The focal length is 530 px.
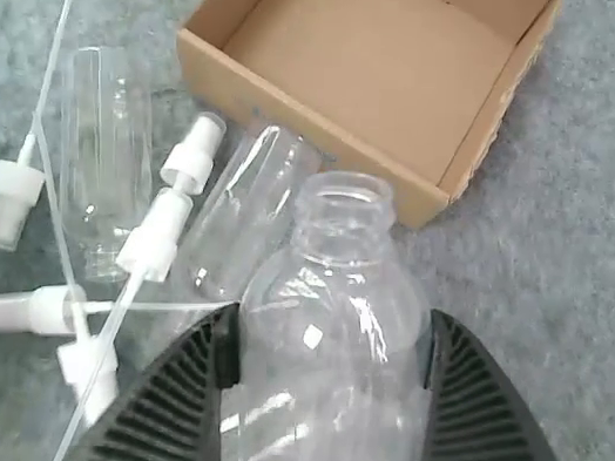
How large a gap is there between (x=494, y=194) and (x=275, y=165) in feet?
0.437

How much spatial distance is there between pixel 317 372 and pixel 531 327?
0.665 ft

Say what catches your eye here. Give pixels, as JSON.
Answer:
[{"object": "bottle", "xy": [339, 234]}]

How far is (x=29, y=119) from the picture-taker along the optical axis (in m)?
0.303

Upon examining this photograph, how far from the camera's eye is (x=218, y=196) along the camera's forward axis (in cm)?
29.7

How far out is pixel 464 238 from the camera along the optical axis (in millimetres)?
305

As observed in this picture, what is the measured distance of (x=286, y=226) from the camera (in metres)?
0.294

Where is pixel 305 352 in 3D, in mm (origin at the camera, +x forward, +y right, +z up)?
(131, 0, -30)

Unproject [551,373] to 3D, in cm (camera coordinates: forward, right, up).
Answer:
(28.4, 13.4, -7.9)

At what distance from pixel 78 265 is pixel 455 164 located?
0.210 meters

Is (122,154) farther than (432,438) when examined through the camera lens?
Yes

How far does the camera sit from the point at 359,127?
0.321 m

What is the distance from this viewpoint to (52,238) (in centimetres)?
28.3

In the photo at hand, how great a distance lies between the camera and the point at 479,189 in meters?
0.316

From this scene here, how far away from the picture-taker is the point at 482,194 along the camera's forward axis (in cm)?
31.6

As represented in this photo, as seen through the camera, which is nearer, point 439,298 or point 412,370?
point 412,370

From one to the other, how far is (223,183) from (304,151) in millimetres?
49
